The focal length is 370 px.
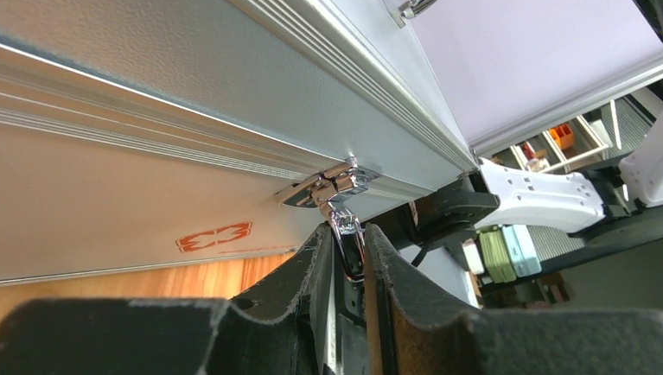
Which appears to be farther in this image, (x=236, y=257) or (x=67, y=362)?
(x=236, y=257)

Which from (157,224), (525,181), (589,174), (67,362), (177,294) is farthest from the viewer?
(589,174)

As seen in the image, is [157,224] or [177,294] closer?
[157,224]

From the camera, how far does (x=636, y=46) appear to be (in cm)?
59.9

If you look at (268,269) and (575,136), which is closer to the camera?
(268,269)

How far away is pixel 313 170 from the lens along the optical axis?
0.515 ft

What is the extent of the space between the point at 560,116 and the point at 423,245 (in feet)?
1.731

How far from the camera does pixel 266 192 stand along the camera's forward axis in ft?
0.535

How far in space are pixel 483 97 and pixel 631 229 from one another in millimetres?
325

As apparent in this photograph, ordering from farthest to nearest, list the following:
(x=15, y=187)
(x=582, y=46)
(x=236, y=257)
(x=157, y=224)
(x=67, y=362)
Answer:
(x=582, y=46), (x=236, y=257), (x=157, y=224), (x=15, y=187), (x=67, y=362)

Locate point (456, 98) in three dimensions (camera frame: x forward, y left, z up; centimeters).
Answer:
(65.3, -22.4, 15.9)

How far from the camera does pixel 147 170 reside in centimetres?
11.1

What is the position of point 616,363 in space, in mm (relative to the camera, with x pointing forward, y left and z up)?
(30, -24, -15)

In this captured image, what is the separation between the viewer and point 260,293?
0.081 meters

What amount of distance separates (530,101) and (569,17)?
16.1cm

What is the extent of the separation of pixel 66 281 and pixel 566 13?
26.39 inches

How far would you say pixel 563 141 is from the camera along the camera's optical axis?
157.55 inches

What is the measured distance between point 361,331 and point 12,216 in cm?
29.9

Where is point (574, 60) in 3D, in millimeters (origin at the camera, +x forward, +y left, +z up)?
(609, -414, 216)

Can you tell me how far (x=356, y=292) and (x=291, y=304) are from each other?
0.980 feet

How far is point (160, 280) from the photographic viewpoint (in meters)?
0.203

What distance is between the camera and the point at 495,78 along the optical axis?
24.64 inches

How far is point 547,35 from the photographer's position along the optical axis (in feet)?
1.859
